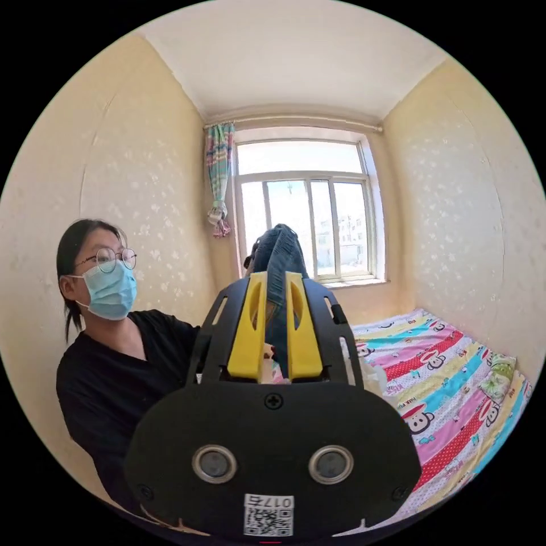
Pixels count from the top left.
### How much farther off is pixel [209, 233] than pixel [212, 343]? Tell me briefly.
The range offset of pixel [209, 233] beyond pixel [212, 343] is 161 centimeters.

